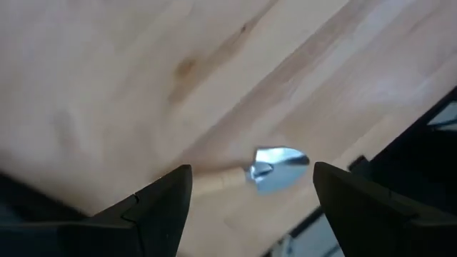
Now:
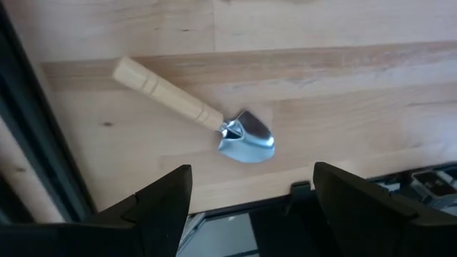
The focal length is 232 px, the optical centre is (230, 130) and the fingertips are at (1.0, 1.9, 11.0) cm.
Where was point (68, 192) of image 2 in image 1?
out of view
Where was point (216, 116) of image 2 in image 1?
[236, 173]
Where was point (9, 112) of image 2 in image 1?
out of view
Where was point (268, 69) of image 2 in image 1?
[251, 112]
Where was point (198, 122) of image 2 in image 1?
[227, 186]
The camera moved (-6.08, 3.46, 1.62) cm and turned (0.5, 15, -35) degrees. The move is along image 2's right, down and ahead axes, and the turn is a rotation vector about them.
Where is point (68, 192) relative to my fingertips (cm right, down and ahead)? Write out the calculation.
Match in image 1: out of view, so can't triangulate
Estimated depth ≈ 19.4 cm
Right of the camera ≈ -13.8 cm
Down from the camera ≈ 5.2 cm
From the fingertips = (right, down, depth) - fingertips = (-13.8, 5.2, 19.4) - (1.0, 1.9, 11.0) = (-14.8, 3.3, 8.4) cm
Between the fingers? no
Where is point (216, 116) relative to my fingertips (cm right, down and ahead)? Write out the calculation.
Match in image 1: (236, 173)
Lens distortion: small
Corrected for the turn = (236, 173) rotated by (-0.5, -15, 35) degrees = (150, 154)
Shift in x = 150 - 216 = -66 px
Pixels from centre = 150 - 230 = -80 px
Depth = (focal length · move right - pixels from centre · move ahead) / shift = (232 · (-6.08) - (-80) · 1.62) / (-66) = (-1410.56 - (-129.6)) / (-66) = -1280.96 / (-66) = 19.4 cm
Right of the camera = (x - centre x) · depth / focal length = (216 - 230) · 19.4 / 232 = -1.2 cm
Down from the camera = (y - centre y) · depth / focal length = (116 - 130) · 19.4 / 232 = -1.2 cm
From the fingertips = (right, down, depth) - fingertips = (-1.2, -1.2, 19.4) - (1.0, 1.9, 11.0) = (-2.2, -3.1, 8.4) cm
Between the fingers? no
